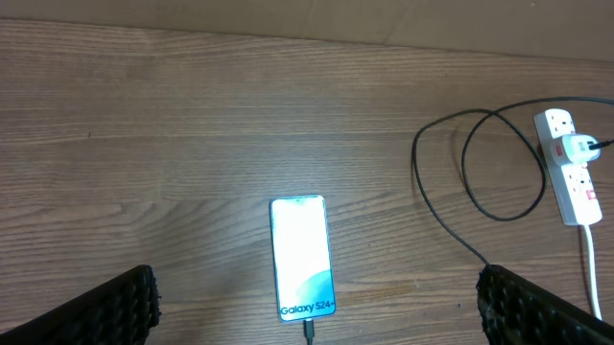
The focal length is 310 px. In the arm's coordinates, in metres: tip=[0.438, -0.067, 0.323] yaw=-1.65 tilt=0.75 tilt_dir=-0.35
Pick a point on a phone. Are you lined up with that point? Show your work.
Phone: at (299, 228)
Where the gripper would land if lowered straight down: (244, 261)
Offset right in the picture ~ 0.071 m
Offset up in the picture ~ 0.044 m
Picture right, in the arm's axes = (cos(yaw), sin(yaw)) = (cos(-1.65), sin(-1.65)) = (-0.079, -0.997)
Picture up, in the arm's axes = (-sin(yaw), cos(yaw)) = (0.997, -0.079)
Move = offset right * picture right + offset up * picture up = 0.071 * (-0.079, -0.997) + 0.044 * (0.997, -0.079) = (0.038, -0.074) m
Target = tip + move = (0.438, -0.067) + (0.038, -0.074) = (0.476, -0.141) m
Distance to move = sqrt(0.038**2 + (-0.074)**2) = 0.083 m
Lined up (within 0.02 m)? 0.083 >= 0.02, so no
